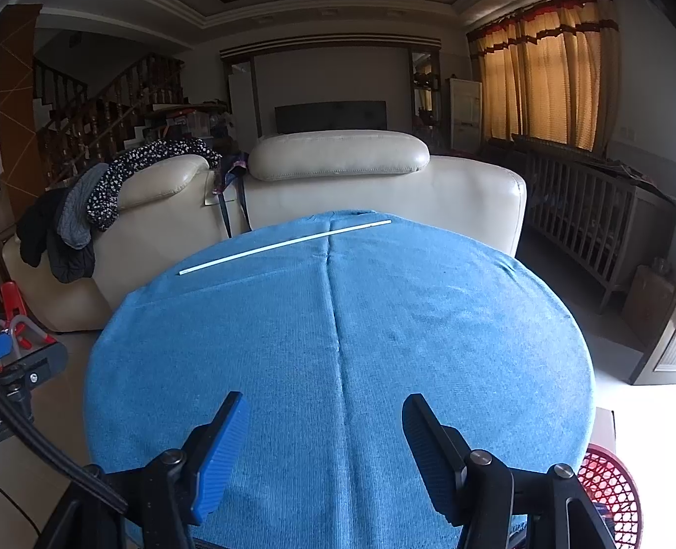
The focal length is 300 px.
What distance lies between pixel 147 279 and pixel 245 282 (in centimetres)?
72.7

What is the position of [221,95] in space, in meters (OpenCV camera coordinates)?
(-1.795, -2.973, 4.031)

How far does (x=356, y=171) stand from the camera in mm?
833

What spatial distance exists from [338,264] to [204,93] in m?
4.99

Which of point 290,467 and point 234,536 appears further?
point 290,467

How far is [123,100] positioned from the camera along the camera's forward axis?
8.228 ft

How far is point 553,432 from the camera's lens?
9.70 inches

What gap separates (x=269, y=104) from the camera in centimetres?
415.7

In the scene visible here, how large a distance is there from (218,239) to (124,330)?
1.762ft

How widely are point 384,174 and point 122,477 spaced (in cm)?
89.0

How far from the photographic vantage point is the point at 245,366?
37.2 centimetres

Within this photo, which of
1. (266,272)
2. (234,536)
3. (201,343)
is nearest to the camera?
(234,536)

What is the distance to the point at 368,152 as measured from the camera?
806 millimetres

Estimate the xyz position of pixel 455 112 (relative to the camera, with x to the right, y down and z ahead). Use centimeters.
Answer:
(176.7, -249.6, 387.9)

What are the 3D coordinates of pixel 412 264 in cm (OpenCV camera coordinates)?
(15.3, -2.2, 61.1)

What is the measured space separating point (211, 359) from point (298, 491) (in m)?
0.23

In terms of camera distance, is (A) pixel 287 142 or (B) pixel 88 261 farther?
(B) pixel 88 261

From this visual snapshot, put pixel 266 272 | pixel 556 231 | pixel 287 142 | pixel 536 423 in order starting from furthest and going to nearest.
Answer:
1. pixel 556 231
2. pixel 287 142
3. pixel 266 272
4. pixel 536 423

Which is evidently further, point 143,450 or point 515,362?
point 515,362

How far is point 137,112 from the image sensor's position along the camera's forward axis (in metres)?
2.82

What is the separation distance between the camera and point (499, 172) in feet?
2.79

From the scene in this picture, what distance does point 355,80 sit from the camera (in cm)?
402.4

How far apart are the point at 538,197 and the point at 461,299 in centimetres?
229.1
